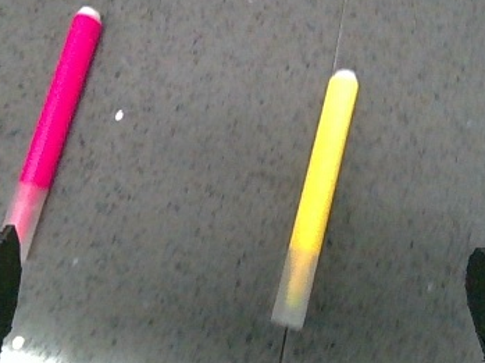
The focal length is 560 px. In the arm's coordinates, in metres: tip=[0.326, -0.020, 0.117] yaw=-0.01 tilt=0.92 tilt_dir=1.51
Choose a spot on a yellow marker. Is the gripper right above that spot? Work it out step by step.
Yellow marker: pixel (291, 306)
Going straight down, the gripper lands at: (188, 322)
Gap right in the picture ≈ 0.047 m
Gap up in the picture ≈ 0.007 m
Picture right, in the arm's axes = (cos(yaw), sin(yaw)) = (cos(-0.01), sin(-0.01)) = (1.000, -0.010)
Picture up, in the arm's axes = (-sin(yaw), cos(yaw)) = (0.010, 1.000)
Move = gap right × picture right + gap up × picture up = 0.047 × (1.000, -0.010) + 0.007 × (0.010, 1.000) = (0.047, 0.007) m
Goal = tip + move = (0.326, -0.020) + (0.047, 0.007) = (0.373, -0.013) m
Length of the move = √(0.047² + 0.007²) = 0.048 m
Lined up (within 0.02 m)? 0.048 ≥ 0.02, so no
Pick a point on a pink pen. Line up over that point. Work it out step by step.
Pink pen: pixel (53, 125)
Going straight down, the gripper lands at: (188, 322)
Gap right in the picture ≈ -0.069 m
Gap up in the picture ≈ 0.087 m
Picture right, in the arm's axes = (cos(yaw), sin(yaw)) = (cos(-0.01), sin(-0.01)) = (1.000, -0.010)
Picture up, in the arm's axes = (-sin(yaw), cos(yaw)) = (0.010, 1.000)
Move = gap right × picture right + gap up × picture up = -0.069 × (1.000, -0.010) + 0.087 × (0.010, 1.000) = (-0.068, 0.088) m
Goal = tip + move = (0.326, -0.020) + (-0.068, 0.088) = (0.258, 0.068) m
Length of the move = √((-0.068)² + 0.088²) = 0.111 m
Lined up before the move (within 0.02 m)? 0.111 ≥ 0.02, so no
